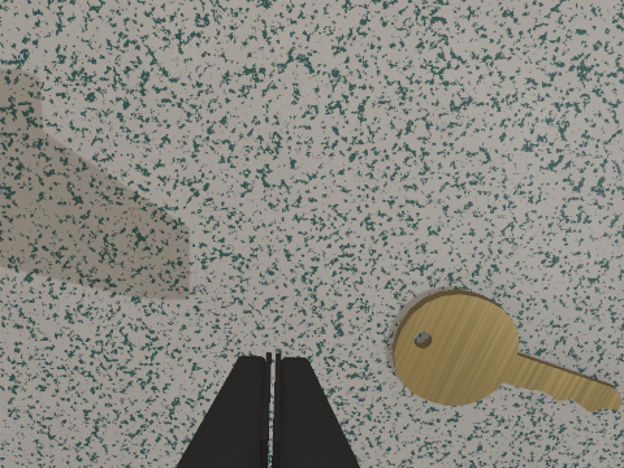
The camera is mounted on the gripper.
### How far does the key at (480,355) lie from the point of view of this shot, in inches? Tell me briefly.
Maybe 6 inches.

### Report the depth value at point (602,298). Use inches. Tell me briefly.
Around 6 inches.

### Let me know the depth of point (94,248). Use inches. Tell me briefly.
Close to 6 inches.

